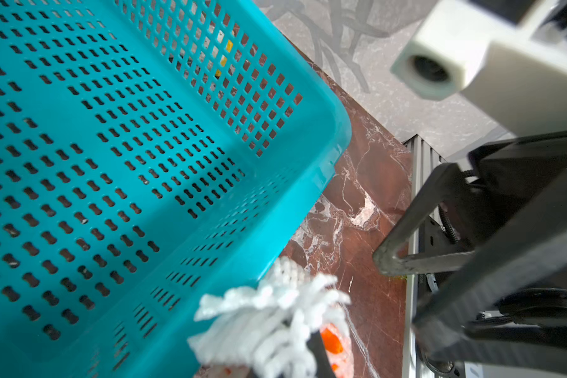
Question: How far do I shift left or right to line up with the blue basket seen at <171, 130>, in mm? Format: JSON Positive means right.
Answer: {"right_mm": -116}

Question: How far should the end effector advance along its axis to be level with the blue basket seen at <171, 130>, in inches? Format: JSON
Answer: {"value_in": 6}

